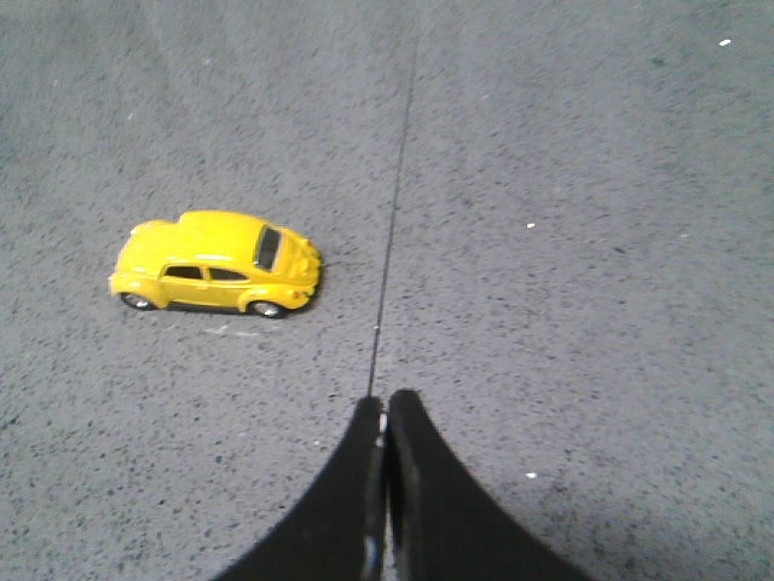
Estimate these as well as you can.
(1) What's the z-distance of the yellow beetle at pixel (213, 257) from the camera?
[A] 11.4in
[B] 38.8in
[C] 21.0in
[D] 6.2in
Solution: A
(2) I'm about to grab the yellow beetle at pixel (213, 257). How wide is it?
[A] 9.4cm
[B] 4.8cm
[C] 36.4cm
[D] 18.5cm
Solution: B
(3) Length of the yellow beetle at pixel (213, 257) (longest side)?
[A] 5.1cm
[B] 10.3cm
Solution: B
